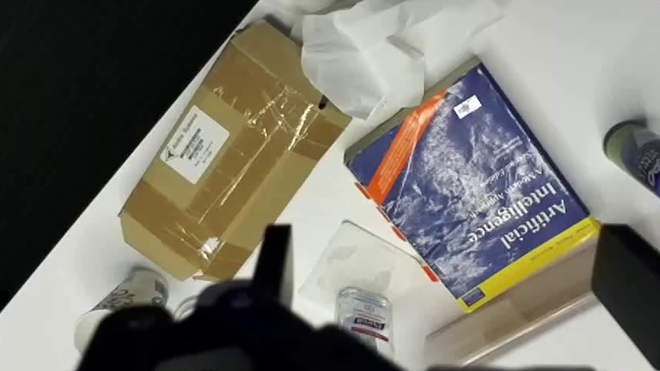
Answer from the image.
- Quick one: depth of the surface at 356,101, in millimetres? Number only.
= 618
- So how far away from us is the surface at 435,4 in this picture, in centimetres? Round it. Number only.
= 57
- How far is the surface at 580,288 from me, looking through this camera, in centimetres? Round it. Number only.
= 62
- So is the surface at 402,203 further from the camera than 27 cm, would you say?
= yes
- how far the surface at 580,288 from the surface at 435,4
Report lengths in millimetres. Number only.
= 347
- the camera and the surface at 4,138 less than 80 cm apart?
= no
